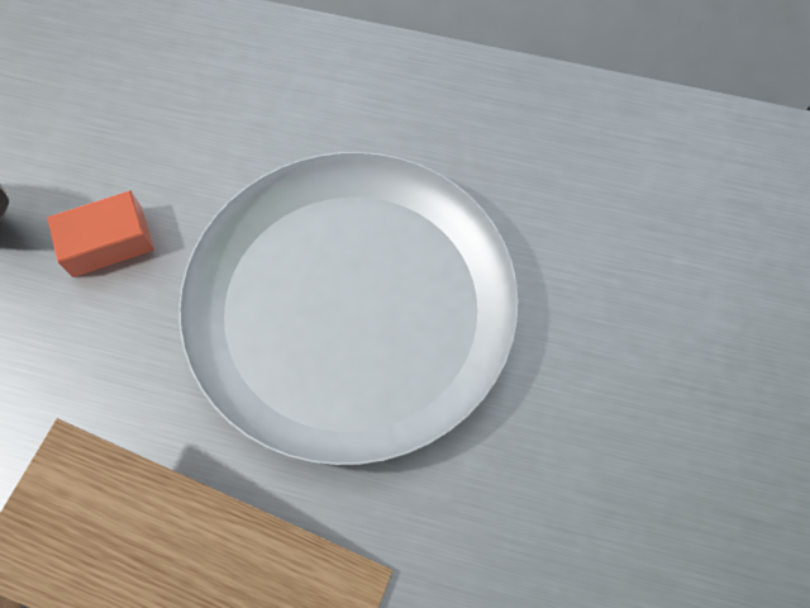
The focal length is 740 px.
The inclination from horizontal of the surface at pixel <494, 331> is 32°.
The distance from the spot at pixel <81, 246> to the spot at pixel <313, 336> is 169 mm.
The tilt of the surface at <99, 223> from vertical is 90°.
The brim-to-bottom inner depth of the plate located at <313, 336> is 21 mm.
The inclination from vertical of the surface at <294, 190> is 59°.
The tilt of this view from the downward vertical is 23°.
